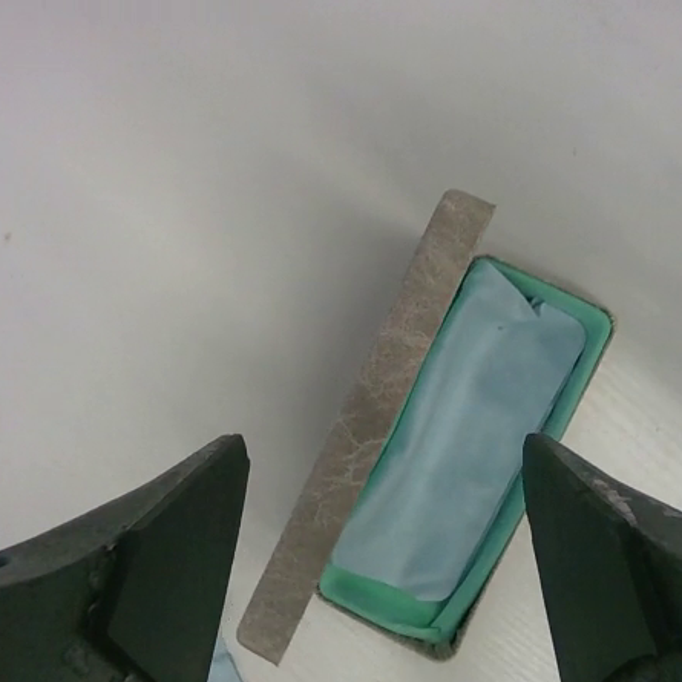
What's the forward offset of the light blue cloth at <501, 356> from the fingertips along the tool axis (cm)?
approx. 8.6 cm

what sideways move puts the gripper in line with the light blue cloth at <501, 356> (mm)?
right: 50 mm

